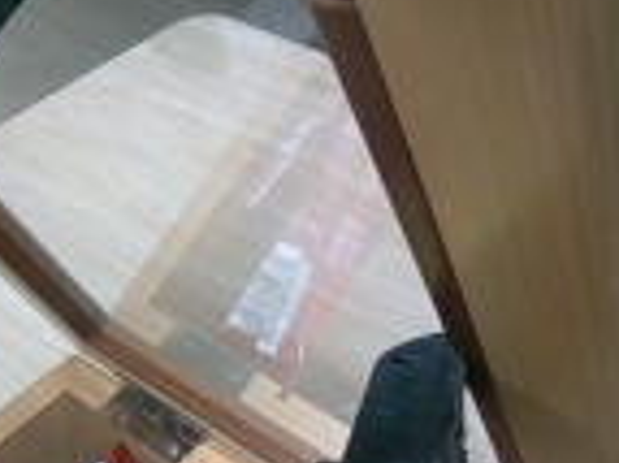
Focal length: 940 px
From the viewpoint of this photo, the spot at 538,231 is 71 millimeters away.
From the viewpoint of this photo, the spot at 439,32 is 64 millimeters away.
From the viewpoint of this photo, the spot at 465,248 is 80 millimeters away.
